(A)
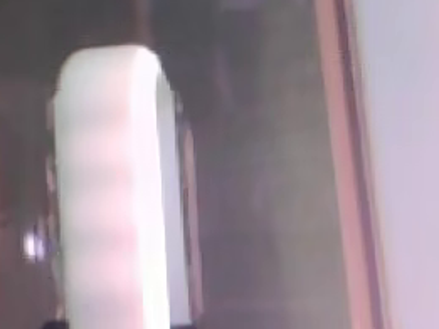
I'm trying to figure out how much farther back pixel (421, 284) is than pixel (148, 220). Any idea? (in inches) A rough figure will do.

1 inch.

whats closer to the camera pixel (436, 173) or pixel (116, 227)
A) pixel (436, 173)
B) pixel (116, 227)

B

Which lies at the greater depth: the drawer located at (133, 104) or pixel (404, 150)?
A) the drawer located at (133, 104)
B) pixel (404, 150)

B

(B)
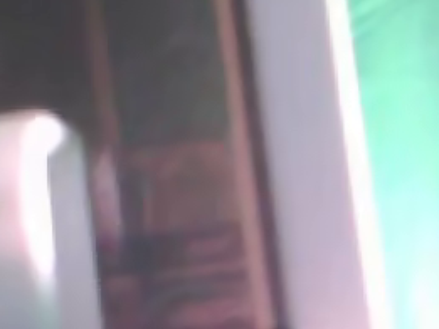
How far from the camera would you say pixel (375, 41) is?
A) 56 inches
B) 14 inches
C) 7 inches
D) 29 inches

B

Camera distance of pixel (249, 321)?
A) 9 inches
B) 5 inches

B

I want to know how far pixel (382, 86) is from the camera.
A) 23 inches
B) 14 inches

B

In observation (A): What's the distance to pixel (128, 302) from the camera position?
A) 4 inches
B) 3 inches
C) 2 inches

A

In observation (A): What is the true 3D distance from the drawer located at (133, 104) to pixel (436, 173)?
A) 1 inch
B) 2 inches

B

